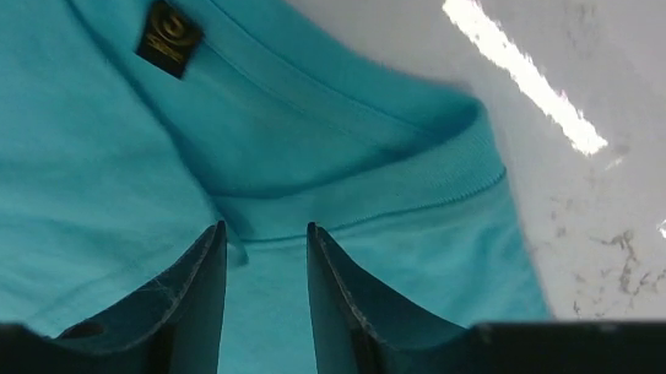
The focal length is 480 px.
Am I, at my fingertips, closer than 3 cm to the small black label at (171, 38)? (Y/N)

N

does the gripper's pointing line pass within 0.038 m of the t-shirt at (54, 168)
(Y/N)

N

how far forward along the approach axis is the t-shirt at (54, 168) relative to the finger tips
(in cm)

2.7 cm

